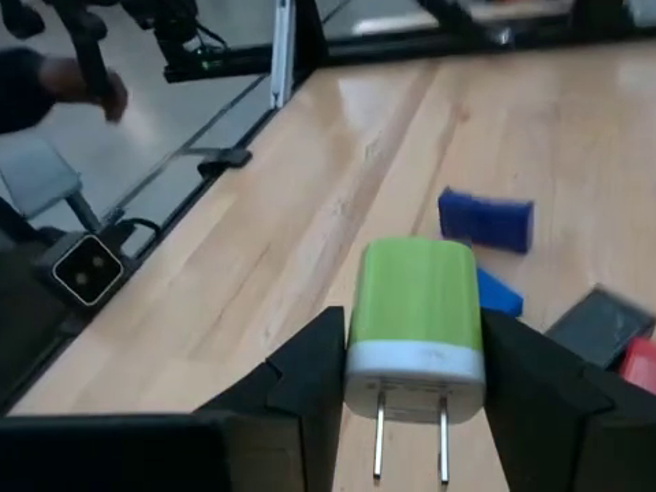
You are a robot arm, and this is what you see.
<question>How far into the scene is point 321,414, counting from the camera?</question>
<answer>About 7.1 cm</answer>
<question>What's the range from the camera to the charger near 417,325?</question>
<answer>About 8.3 cm</answer>
<question>i need the depth for point 588,73</question>
<answer>About 43.0 cm</answer>
<question>How far is point 488,241 from me, looking through this camera?</question>
<answer>About 29.3 cm</answer>
<question>what is distance of point 422,446 to the camera</question>
<answer>About 21.5 cm</answer>
